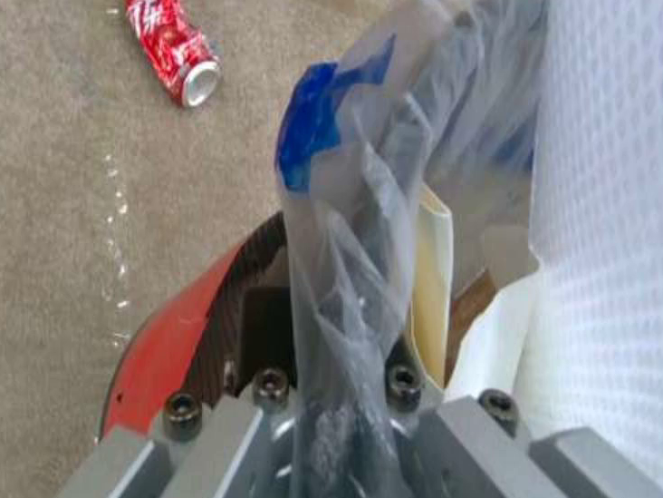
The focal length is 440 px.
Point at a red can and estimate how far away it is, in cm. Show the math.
Location: (171, 34)
Endpoints: (143, 51), (189, 23)
Size in pixels = √((189 − 143)² + (51 − 23)²) = 54 px
Real size ≈ 6.1 cm
Depth = focal length × real size ÷ size in pixels = 440 × 6.1 ÷ 54 = 49.7 cm
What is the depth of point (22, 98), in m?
0.466
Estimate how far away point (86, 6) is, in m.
0.528
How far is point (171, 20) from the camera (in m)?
0.526
